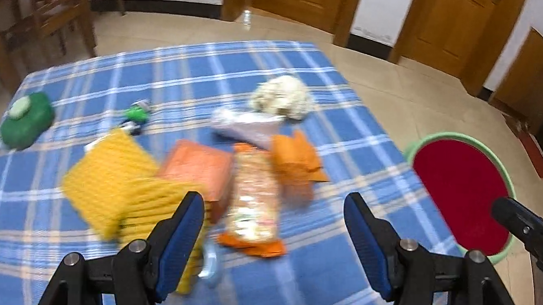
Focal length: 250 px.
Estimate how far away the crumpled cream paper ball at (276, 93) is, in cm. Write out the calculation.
Physical size ≈ 6.6 cm
Endpoints: (256, 88), (312, 102)
Size in pixels = sqrt((312 - 256)^2 + (102 - 88)^2) = 58 px
Distance = focal length * physical size / size in pixels = 250 * 6.6 / 58 = 28.4 cm
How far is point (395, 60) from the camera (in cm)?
173.9
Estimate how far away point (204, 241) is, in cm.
16.3
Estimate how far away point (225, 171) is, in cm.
17.7
